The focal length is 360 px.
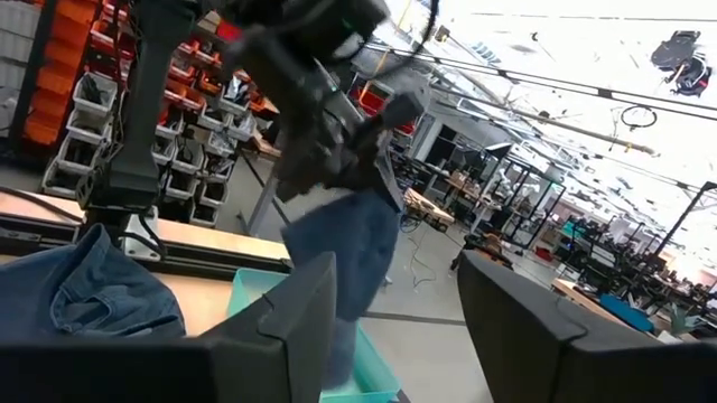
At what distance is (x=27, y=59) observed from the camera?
6.454 feet

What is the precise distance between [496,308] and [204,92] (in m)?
2.184

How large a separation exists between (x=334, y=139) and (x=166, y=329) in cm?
31.0

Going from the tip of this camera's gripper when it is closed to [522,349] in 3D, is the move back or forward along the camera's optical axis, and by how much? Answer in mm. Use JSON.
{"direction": "back", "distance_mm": 39}

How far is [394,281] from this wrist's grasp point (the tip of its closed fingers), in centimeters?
326.3

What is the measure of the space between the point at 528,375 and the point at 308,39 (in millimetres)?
279

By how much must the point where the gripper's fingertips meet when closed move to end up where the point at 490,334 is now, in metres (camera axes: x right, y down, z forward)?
(0.019, 0.012, -0.026)

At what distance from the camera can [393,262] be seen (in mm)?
3725

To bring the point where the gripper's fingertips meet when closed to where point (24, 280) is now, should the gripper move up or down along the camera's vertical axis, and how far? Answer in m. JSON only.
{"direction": "down", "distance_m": 0.066}

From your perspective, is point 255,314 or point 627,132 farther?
point 627,132

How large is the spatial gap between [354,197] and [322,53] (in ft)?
0.427

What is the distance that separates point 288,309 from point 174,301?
1.687 feet

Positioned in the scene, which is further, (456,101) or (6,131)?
(456,101)

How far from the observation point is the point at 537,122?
5144mm

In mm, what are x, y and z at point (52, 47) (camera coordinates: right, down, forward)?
(-1695, -861, 1978)

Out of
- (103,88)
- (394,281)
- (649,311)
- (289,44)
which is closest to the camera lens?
(289,44)

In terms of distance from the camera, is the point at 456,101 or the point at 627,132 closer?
the point at 627,132

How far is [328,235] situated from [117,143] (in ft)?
1.180

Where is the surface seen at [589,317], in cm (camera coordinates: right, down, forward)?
(4.1, 2.0, 6.5)

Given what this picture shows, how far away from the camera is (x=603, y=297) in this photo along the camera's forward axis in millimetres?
2332

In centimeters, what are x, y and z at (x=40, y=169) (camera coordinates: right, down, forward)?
(-184.0, -19.7, 206.9)

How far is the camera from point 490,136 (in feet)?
17.678

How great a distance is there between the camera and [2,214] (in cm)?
50.2

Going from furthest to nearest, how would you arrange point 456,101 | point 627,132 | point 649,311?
point 456,101 → point 627,132 → point 649,311

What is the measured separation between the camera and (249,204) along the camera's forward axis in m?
3.178

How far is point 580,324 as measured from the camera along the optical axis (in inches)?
2.44

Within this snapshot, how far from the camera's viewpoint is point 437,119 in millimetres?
5289
